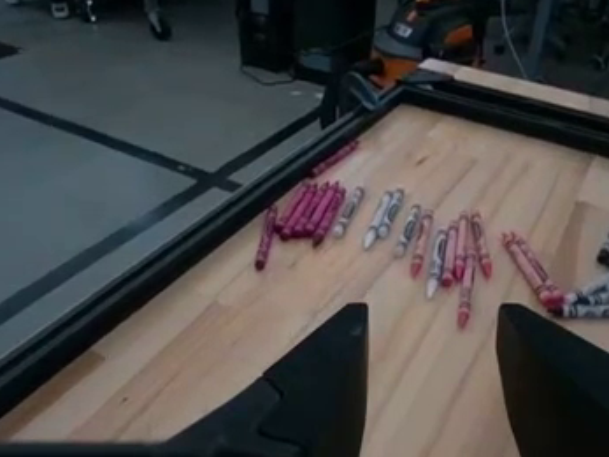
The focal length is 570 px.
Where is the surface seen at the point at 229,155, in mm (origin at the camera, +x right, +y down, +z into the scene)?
(-289, -290, 2340)

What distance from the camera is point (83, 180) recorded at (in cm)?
218.6

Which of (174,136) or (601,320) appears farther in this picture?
(174,136)

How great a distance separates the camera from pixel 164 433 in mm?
335

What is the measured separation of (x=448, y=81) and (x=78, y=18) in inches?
141.04

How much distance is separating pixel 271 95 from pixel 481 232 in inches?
96.57

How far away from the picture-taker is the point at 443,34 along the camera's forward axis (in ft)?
6.810

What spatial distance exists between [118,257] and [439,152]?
4.591 ft

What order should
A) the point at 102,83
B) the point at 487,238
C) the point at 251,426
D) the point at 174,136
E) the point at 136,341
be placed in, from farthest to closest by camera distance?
1. the point at 102,83
2. the point at 174,136
3. the point at 487,238
4. the point at 136,341
5. the point at 251,426

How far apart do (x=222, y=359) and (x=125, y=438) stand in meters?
0.073

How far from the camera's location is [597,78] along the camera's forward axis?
2.836 meters

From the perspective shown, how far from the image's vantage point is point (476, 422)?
33.2 cm

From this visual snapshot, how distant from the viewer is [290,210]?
50.9 cm

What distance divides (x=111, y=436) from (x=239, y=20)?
2.952 meters

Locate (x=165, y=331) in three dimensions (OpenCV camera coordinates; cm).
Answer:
(-9.2, 7.0, 40.3)

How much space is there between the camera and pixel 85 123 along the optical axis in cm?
256.3

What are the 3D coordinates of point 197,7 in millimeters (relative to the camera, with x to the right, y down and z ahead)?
(-707, -1497, 4015)

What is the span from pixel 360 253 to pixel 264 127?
2.146 meters

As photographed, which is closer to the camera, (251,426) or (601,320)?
(251,426)

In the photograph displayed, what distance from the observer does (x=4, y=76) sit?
2.964 m

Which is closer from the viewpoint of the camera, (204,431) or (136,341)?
(204,431)

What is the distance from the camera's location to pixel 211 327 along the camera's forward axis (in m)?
0.403

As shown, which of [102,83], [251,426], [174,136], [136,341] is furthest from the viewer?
[102,83]
